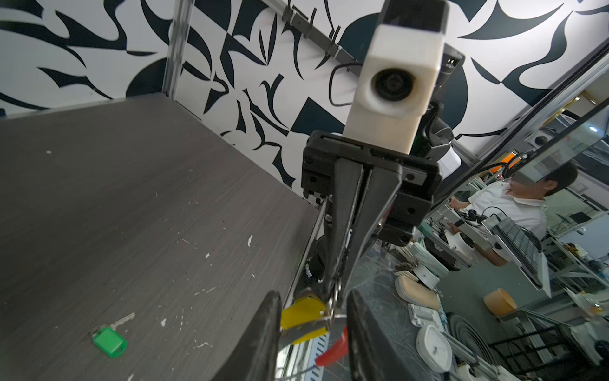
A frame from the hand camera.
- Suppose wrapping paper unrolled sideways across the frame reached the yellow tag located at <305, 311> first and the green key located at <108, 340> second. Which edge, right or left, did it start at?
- Right
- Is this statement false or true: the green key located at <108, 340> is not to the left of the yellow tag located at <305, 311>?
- False
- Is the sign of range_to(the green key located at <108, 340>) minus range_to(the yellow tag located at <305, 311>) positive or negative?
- Positive
